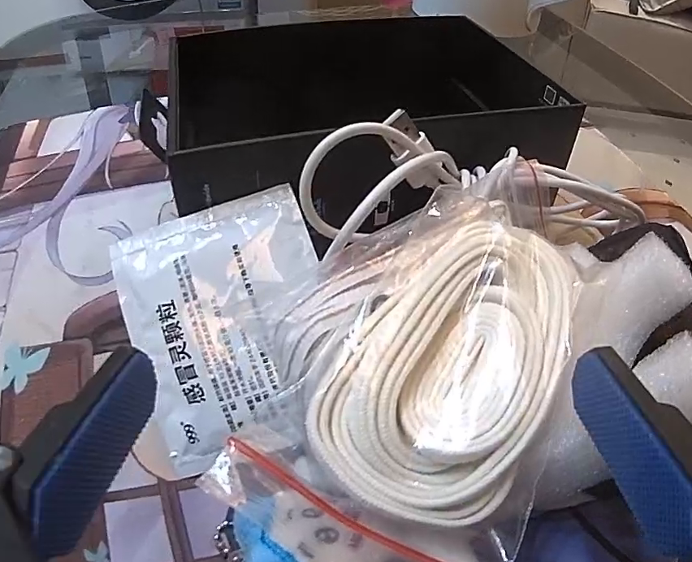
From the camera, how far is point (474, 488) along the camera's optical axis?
105mm

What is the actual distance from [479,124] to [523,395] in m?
0.113

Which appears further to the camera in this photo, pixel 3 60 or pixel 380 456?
pixel 3 60

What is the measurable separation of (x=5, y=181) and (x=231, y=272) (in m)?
0.208

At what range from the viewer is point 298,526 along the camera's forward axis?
0.114 meters

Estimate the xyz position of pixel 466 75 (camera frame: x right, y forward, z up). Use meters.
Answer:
(0.073, 0.276, 0.122)

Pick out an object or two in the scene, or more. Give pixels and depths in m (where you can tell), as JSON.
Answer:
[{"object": "blue-and-white plush", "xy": [321, 551], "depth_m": 0.110}, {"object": "open black box", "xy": [369, 105], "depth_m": 0.281}, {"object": "white cable", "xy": [369, 162]}, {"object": "white medicine sachet", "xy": [215, 316], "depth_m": 0.159}]

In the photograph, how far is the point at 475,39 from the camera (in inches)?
10.14

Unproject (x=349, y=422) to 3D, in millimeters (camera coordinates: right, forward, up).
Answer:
(1, 115, -34)

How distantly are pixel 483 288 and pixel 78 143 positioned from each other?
279 mm

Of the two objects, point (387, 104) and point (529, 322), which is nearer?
point (529, 322)

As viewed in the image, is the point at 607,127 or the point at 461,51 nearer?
the point at 461,51

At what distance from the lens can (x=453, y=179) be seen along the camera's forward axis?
176 millimetres

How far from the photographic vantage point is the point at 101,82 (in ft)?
1.226

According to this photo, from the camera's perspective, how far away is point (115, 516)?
14.3 centimetres

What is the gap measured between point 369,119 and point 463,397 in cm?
21.1

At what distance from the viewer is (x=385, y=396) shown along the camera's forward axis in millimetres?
116

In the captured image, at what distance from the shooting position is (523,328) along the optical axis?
125 mm
